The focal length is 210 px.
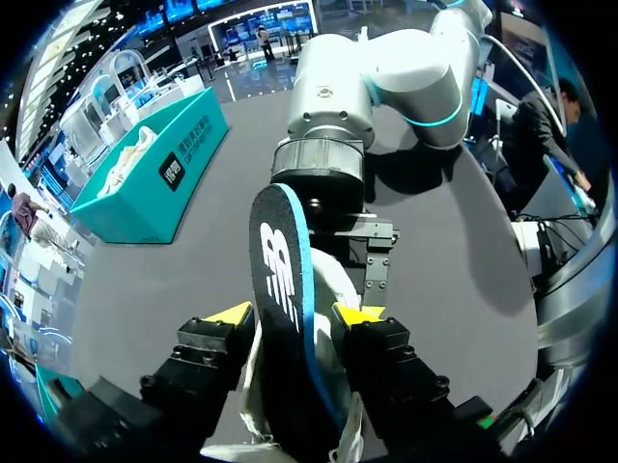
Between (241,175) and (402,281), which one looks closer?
(402,281)

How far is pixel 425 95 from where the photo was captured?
147 millimetres

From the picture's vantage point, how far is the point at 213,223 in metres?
0.314

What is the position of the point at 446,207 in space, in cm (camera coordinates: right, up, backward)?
(22.7, 3.6, -26.1)

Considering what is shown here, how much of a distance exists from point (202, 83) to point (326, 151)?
229.42 inches

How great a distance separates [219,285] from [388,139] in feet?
1.352

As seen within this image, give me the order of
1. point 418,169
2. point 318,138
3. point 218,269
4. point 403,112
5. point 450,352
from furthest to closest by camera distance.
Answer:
point 418,169 > point 218,269 > point 403,112 > point 450,352 > point 318,138

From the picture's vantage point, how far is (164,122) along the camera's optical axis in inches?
17.46

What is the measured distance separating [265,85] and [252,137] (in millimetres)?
3869

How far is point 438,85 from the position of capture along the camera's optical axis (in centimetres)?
13.0

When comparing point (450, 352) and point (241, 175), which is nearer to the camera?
point (450, 352)

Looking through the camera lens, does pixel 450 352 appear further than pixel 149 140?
No

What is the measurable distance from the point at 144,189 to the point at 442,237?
44.2 centimetres

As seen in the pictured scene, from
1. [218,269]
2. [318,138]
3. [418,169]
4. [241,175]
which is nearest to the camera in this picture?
[318,138]

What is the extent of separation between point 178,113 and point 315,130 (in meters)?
0.498

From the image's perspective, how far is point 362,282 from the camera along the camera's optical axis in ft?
0.744

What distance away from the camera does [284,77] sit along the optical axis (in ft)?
11.038

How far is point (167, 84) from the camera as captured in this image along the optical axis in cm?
311.1

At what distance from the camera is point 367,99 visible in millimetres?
180

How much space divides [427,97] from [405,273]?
0.671 feet

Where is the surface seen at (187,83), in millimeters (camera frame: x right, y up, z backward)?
(-2644, 3421, -3256)

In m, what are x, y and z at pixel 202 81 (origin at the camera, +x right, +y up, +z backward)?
(-2.764, 4.150, -4.041)

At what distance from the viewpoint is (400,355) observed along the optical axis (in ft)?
0.216
